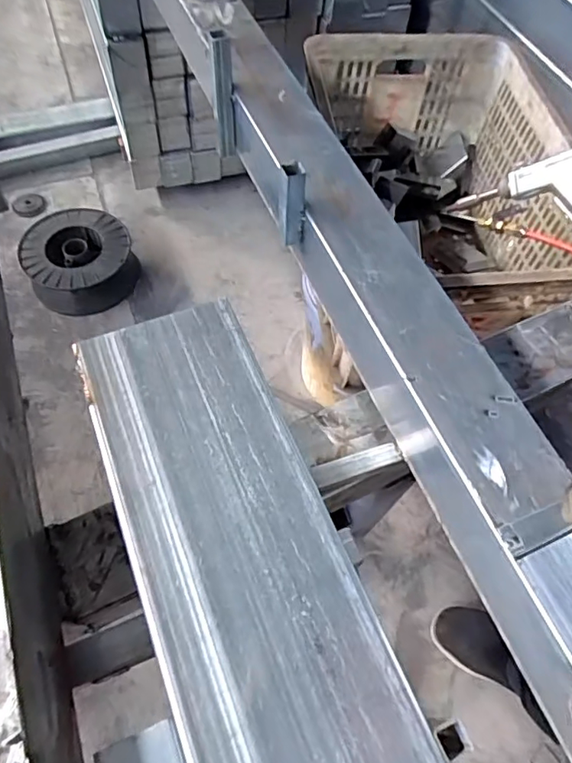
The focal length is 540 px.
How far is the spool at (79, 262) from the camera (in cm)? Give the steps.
Endpoints: (18, 262), (140, 262)
Real span: about 29.9 cm
Apparent span = 140 - 18 = 122 px
Depth = focal length * real span / apparent span = 540 * 29.9 / 122 = 132.3 cm
